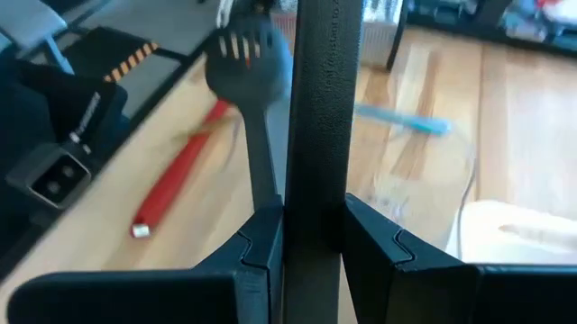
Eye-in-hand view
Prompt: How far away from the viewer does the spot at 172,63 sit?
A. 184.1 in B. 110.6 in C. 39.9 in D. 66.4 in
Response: D

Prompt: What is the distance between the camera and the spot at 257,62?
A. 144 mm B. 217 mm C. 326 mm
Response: B

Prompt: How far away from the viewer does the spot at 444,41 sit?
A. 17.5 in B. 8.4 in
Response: A

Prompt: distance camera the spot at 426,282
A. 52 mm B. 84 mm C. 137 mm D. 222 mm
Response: A

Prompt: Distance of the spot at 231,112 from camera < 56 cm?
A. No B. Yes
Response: B

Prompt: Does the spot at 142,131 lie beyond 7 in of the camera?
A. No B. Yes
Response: B

